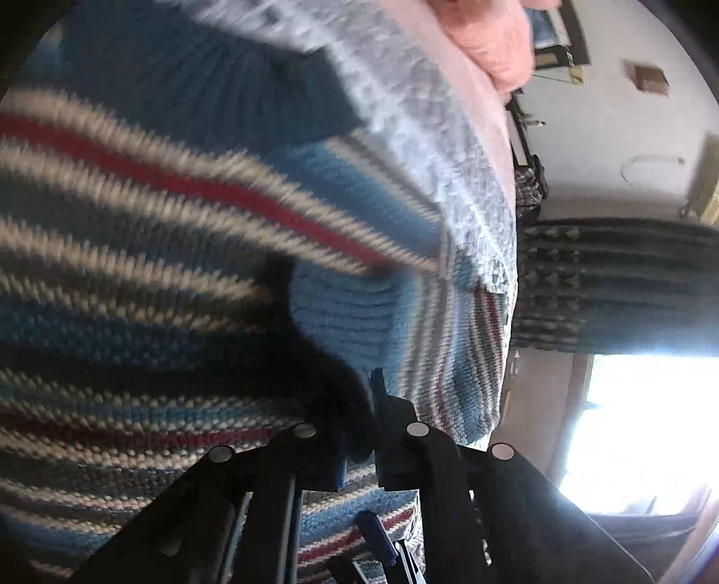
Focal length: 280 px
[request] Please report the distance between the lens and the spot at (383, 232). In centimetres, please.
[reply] Close to 15.8 cm.
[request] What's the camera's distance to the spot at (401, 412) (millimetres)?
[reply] 93 mm.
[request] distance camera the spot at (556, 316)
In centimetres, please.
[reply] Approximately 179.7 cm.
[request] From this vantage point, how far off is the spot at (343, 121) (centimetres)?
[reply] I'd estimate 12.8 cm.
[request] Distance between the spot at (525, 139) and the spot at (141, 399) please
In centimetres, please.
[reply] ~174.5 cm
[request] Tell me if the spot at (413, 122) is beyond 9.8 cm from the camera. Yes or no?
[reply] Yes.
